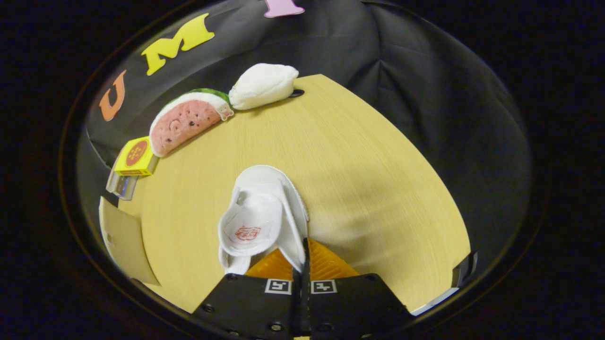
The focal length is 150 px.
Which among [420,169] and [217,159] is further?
[217,159]

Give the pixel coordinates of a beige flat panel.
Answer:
(123, 240)

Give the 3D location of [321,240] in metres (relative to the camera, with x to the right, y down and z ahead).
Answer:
(0.017, 0.093, 0.166)

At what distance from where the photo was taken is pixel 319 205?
193 millimetres

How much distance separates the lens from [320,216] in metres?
0.184

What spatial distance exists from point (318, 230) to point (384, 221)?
0.275ft

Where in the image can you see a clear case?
(122, 186)

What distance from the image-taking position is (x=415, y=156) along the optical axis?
0.671 ft

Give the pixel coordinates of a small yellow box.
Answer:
(136, 157)

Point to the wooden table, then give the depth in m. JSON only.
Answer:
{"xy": [368, 179], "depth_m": 0.200}

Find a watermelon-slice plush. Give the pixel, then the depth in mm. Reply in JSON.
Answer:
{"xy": [189, 120], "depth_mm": 291}

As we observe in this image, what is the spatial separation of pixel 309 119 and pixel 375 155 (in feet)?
0.521

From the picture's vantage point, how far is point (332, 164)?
0.225 metres

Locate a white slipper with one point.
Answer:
(265, 207)

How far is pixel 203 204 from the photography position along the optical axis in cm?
22.1

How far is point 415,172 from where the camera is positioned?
19.0 cm

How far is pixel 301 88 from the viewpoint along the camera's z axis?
39.2cm

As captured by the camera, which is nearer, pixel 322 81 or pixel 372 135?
pixel 372 135

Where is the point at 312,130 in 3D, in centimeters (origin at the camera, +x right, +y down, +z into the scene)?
(1.0, -9.0, 27.4)

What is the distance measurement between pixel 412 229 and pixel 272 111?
389 mm

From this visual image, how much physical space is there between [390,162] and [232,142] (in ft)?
1.011

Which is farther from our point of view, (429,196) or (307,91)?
(307,91)

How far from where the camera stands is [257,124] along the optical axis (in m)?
0.315
